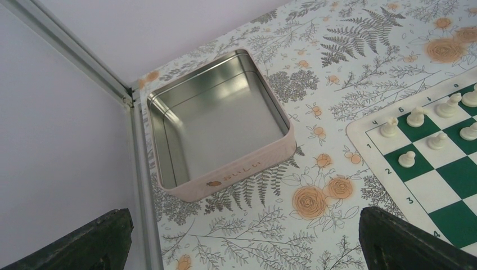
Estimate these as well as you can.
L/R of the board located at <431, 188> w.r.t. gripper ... Right.
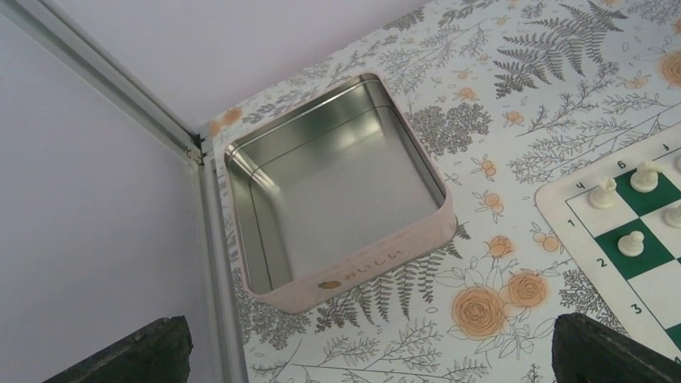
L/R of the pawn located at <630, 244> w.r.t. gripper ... Right.
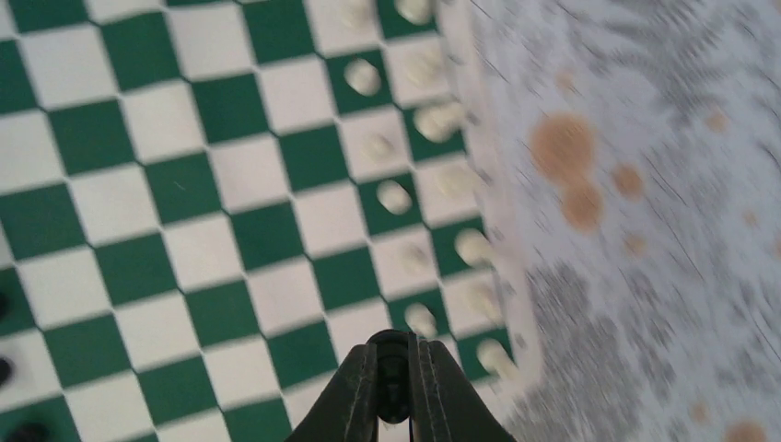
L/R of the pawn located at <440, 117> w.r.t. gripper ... Right.
